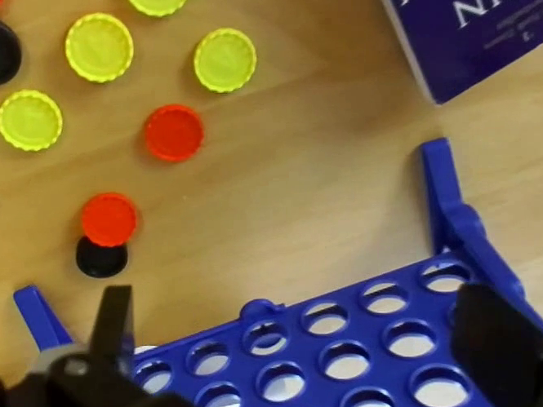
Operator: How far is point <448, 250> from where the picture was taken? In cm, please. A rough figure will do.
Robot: 37 cm
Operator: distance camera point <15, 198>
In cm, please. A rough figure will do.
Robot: 32 cm
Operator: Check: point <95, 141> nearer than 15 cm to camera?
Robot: no
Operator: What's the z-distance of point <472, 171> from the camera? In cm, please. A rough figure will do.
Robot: 40 cm
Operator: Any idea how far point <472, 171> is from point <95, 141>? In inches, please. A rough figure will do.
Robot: 9 in
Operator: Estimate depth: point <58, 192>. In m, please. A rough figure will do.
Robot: 0.33 m
